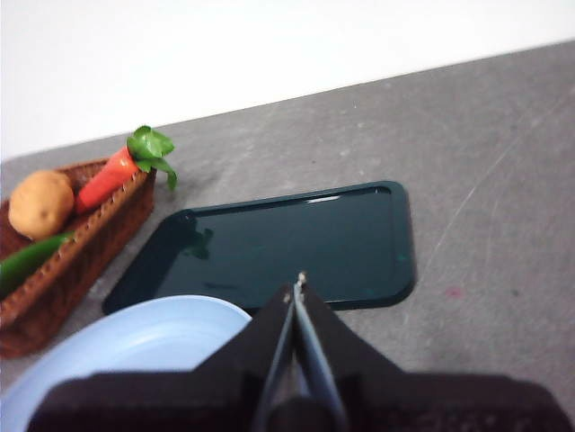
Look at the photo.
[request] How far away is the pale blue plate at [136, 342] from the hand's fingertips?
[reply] 23.4 centimeters
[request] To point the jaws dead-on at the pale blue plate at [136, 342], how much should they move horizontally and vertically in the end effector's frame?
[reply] left 12.2 centimeters and down 13.1 centimeters
